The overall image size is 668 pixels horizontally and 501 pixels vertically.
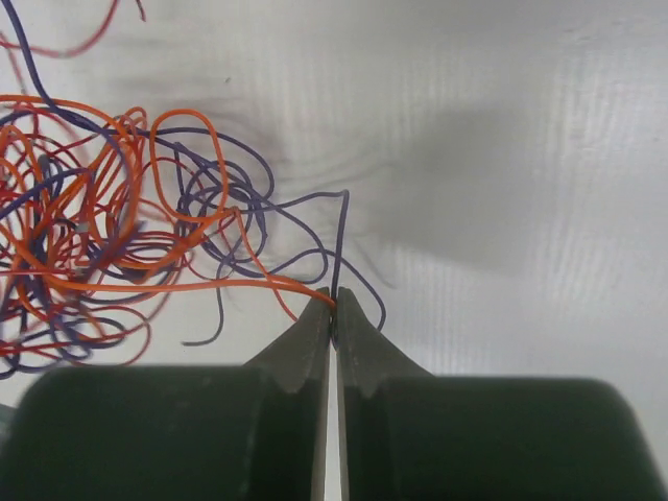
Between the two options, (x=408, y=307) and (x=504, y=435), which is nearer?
(x=504, y=435)

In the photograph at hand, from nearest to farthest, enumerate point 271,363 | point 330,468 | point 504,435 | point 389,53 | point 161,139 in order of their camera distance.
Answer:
point 504,435 → point 271,363 → point 330,468 → point 389,53 → point 161,139

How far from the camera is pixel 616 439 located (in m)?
0.031

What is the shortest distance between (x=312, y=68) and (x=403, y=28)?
0.131 ft

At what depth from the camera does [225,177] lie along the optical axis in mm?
191

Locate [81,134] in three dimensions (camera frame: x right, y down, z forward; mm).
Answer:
(-131, -58, 204)

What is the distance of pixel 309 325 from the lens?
106 millimetres

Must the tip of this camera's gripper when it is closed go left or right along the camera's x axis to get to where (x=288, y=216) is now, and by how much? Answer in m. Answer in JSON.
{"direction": "left", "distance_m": 0.024}

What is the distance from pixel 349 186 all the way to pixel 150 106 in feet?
0.358

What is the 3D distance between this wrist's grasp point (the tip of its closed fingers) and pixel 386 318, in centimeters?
6.2

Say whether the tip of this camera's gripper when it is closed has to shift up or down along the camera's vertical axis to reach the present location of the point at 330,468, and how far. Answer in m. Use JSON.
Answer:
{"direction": "down", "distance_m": 0.041}

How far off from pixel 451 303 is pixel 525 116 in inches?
3.36

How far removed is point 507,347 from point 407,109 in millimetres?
117

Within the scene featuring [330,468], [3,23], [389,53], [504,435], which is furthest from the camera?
[3,23]

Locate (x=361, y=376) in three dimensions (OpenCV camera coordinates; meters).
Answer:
(0.004, 0.023, 0.073)

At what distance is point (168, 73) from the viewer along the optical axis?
19.4 centimetres

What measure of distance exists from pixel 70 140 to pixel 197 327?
0.121 metres

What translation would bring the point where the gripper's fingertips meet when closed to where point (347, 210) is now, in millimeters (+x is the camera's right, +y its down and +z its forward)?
(4, -36, 41)

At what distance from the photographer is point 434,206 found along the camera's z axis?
0.583 ft

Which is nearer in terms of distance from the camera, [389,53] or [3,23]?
[389,53]

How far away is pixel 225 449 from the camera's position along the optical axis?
30 millimetres

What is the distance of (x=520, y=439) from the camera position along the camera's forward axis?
0.031 metres

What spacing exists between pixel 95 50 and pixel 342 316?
0.192 metres

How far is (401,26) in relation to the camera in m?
0.158

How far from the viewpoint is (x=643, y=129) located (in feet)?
0.481

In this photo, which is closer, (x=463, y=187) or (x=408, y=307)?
(x=463, y=187)

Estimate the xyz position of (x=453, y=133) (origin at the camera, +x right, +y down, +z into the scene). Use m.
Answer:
(0.045, -0.047, 0.166)
